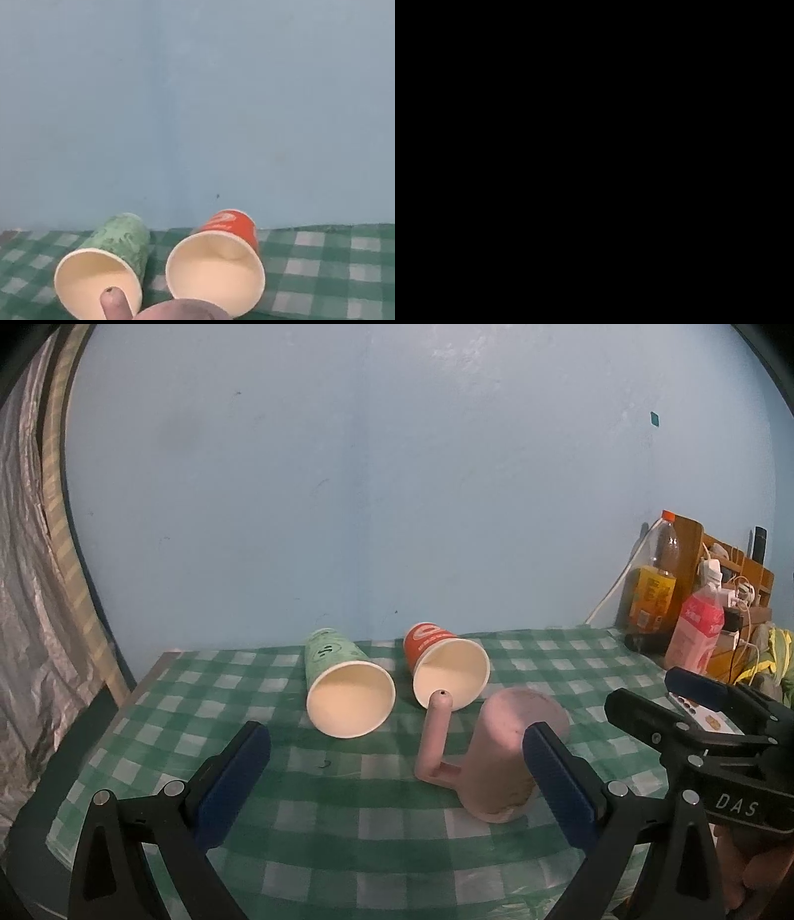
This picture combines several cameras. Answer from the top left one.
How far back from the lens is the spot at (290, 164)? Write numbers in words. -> Forty-three centimetres.
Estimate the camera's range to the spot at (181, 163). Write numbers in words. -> Forty-seven centimetres.
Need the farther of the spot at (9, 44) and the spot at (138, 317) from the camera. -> The spot at (9, 44).
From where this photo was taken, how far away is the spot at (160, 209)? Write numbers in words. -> Fifty centimetres.
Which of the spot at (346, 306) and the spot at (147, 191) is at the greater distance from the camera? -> The spot at (147, 191).
